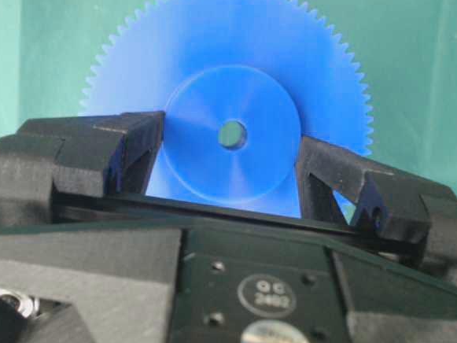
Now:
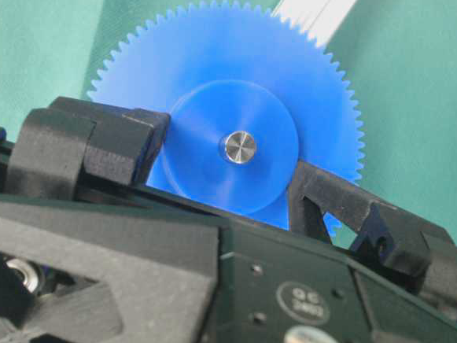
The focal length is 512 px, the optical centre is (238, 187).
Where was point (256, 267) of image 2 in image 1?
moved
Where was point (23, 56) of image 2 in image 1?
out of view
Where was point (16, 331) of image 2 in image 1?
moved
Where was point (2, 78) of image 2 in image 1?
out of view
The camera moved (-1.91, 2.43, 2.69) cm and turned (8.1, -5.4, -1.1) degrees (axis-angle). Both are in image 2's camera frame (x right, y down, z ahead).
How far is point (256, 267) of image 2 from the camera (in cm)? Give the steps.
Same point in image 1: it moved, so can't triangulate
Depth ≈ 9.4 cm
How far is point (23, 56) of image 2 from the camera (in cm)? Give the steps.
Same point in image 1: out of view, so can't triangulate
Depth ≈ 25.6 cm
